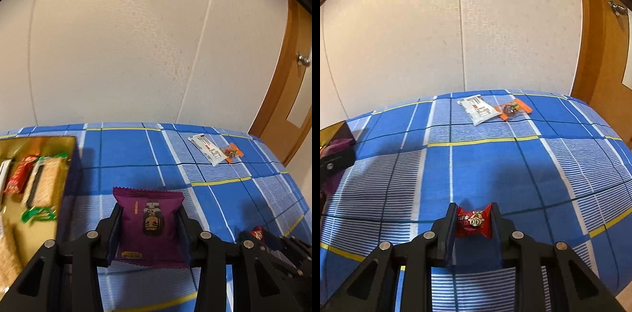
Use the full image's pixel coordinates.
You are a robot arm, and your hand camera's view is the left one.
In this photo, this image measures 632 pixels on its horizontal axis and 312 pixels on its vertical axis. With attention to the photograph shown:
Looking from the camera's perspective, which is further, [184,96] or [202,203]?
[184,96]

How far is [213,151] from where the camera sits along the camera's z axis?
0.981 ft

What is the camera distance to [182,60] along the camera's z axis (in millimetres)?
300

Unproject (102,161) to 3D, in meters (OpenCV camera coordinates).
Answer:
(-0.087, 0.009, 0.229)

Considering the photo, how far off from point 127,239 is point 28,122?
39.3 centimetres

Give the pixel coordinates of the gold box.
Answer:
(70,154)

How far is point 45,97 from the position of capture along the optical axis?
25.6cm

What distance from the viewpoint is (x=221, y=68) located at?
1.094 feet

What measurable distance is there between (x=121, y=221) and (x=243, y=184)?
0.264 metres

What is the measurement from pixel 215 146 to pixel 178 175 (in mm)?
128

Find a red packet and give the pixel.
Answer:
(18, 178)

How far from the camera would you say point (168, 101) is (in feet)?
1.218

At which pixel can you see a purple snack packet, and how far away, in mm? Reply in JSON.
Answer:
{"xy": [149, 223], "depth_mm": 93}

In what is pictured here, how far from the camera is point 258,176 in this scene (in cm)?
29.1

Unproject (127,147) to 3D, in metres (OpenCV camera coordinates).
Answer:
(-0.052, -0.015, 0.266)

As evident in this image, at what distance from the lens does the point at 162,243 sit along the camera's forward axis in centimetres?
8.8

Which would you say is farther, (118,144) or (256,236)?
(118,144)

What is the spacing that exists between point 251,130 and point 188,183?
0.502 m

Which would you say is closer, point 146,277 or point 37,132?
point 146,277

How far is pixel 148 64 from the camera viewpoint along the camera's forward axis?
28.9 cm
